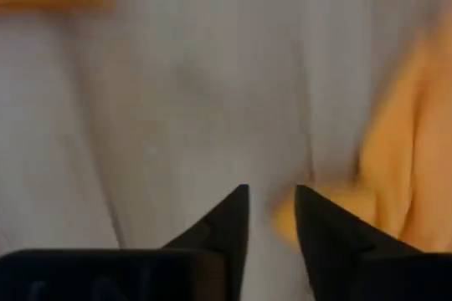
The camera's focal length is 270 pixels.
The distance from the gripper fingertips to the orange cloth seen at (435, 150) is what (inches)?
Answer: About 6 in from the orange cloth seen at (435, 150).
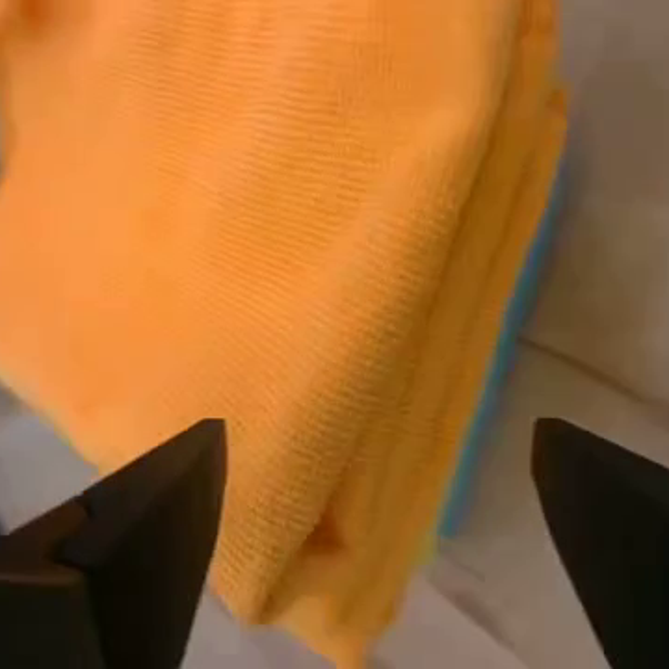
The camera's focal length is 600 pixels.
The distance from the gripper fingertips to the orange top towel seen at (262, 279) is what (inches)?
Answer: About 2 in from the orange top towel seen at (262, 279).
